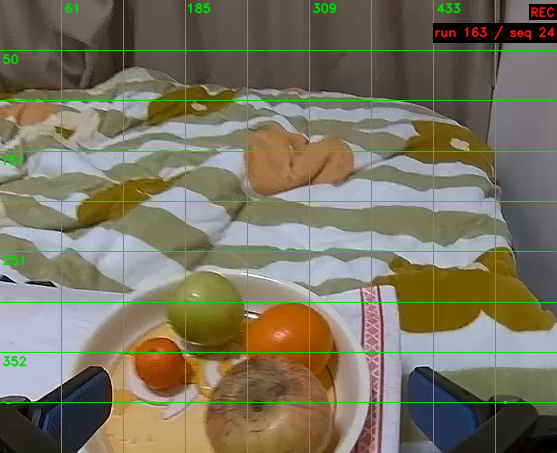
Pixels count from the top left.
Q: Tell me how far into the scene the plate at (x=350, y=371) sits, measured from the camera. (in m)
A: 0.297 m
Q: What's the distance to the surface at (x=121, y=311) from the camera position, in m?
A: 0.331 m
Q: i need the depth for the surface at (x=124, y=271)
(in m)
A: 0.651 m
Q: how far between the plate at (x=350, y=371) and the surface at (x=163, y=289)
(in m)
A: 0.154 m
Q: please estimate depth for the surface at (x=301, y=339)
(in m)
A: 0.289 m
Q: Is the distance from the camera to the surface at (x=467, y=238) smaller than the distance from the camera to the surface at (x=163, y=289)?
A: Nope
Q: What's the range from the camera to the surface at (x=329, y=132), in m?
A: 1.055 m
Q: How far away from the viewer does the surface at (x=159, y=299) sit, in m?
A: 0.351 m
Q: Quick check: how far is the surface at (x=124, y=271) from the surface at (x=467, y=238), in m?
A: 0.540 m
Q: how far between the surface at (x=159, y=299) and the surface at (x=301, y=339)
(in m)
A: 0.123 m
